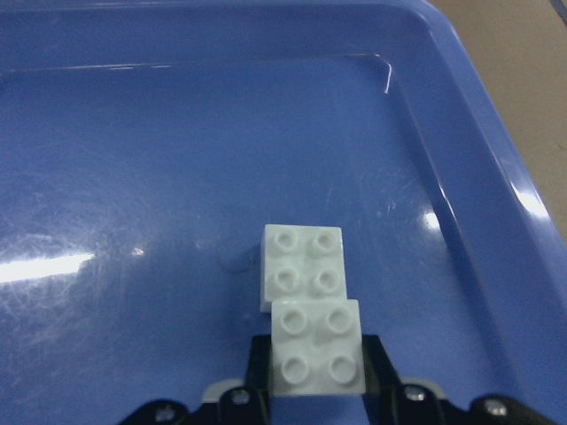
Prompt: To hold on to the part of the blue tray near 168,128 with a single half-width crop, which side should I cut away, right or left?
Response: right

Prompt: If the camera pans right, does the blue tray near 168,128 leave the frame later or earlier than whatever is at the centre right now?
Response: earlier

